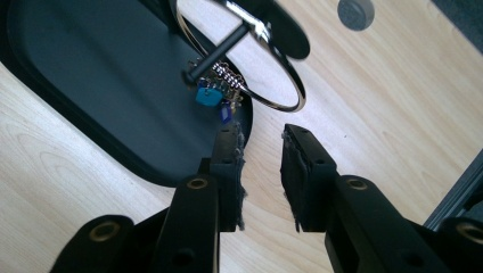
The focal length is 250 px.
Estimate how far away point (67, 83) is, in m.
0.269
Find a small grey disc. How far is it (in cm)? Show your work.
Location: (357, 11)
Edge pixels: (338, 15), (374, 15)
Span in the image = 374 - 338 = 36 px
Real span ≈ 4.8 cm
Distance = focal length * real span / span in the image = 250 * 4.8 / 36 = 33.3 cm
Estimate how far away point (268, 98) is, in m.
0.299
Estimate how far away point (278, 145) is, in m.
0.298
